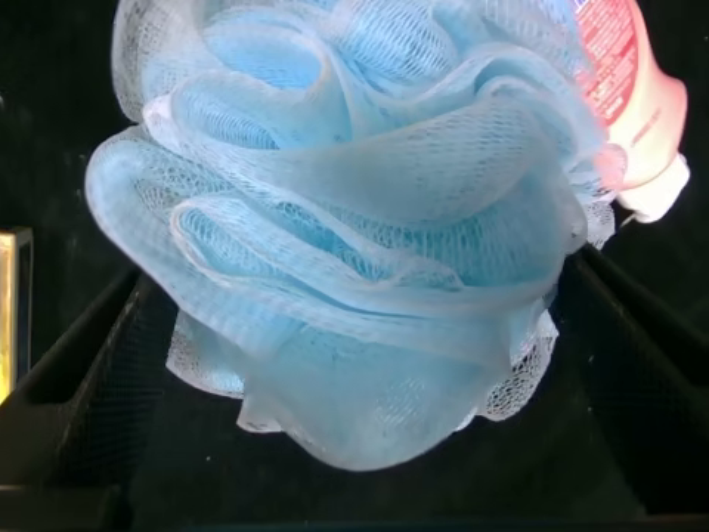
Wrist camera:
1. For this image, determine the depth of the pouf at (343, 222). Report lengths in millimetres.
roughly 89 millimetres
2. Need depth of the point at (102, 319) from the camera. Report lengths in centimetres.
roughly 8.3 centimetres
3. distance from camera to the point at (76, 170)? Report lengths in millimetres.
roughly 157 millimetres
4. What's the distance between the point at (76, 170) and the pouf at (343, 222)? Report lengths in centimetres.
roughly 11.8 centimetres
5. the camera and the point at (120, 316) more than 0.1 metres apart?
nope
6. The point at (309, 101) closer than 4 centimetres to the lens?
nope
